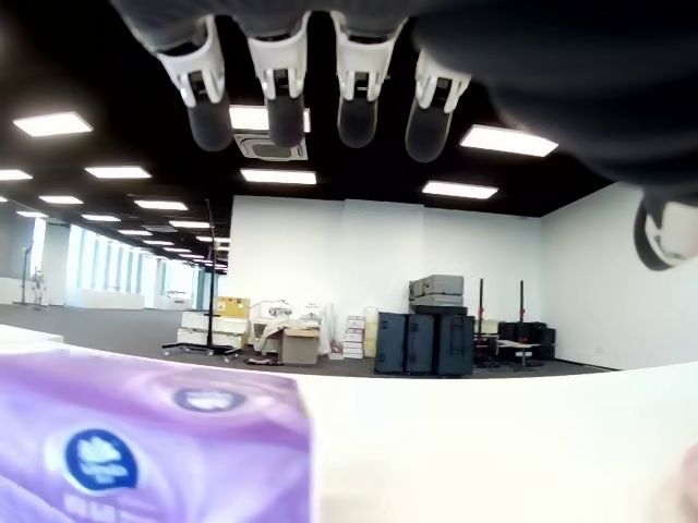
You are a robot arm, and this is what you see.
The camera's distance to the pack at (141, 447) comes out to 4.1 inches.
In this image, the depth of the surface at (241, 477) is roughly 4.2 inches.
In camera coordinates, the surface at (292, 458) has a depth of 4.3 inches.
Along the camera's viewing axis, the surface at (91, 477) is 3.9 inches out.
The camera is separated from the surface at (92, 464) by 3.9 inches.
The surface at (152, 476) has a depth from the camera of 4.0 inches.
